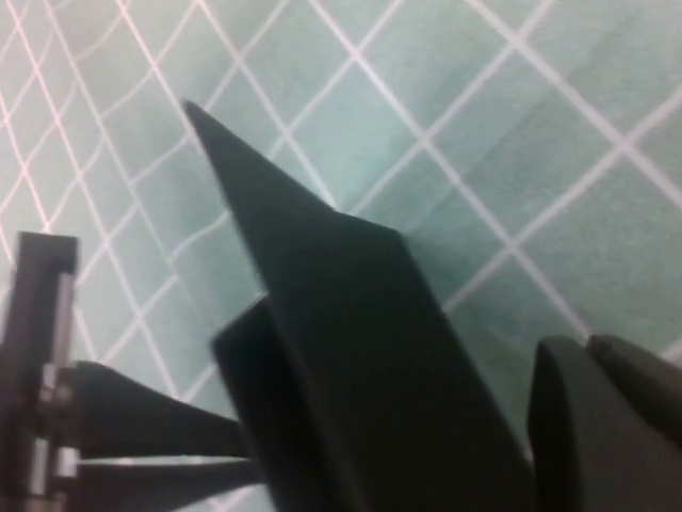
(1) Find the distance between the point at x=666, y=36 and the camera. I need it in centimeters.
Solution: Around 17.1 centimeters
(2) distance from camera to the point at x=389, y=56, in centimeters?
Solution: Around 22.9 centimeters
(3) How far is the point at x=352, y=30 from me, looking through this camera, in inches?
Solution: Around 9.5 inches
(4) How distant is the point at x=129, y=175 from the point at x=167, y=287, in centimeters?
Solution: Around 6.9 centimeters
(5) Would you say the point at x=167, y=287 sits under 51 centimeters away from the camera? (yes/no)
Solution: Yes
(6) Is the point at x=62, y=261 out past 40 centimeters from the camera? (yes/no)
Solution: No
